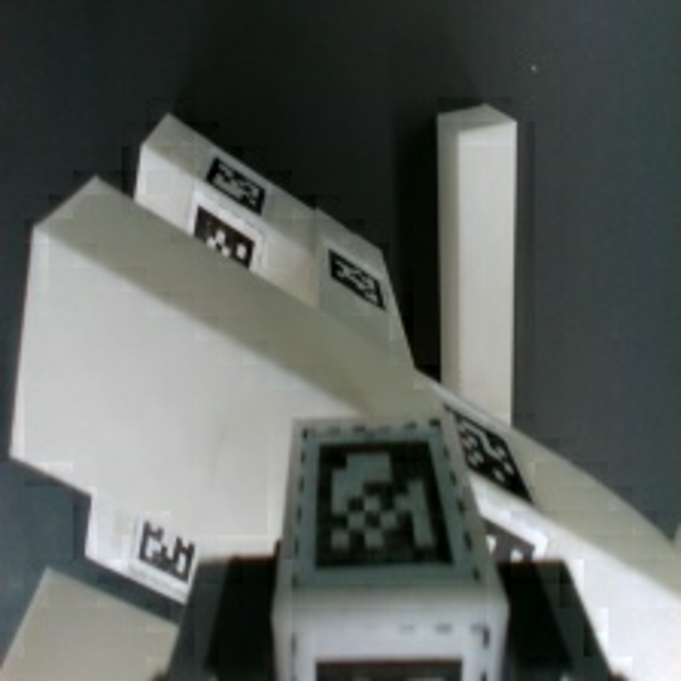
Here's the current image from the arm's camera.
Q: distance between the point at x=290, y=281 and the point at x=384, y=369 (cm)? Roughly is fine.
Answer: Approximately 5 centimetres
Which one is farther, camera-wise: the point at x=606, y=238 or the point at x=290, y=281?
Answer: The point at x=606, y=238
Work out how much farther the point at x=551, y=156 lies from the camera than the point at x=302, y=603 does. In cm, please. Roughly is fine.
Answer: Approximately 14 centimetres
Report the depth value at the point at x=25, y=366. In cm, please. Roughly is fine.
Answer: Approximately 10 centimetres
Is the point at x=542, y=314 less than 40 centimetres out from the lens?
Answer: Yep
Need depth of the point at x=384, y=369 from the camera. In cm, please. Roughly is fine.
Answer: Approximately 13 centimetres
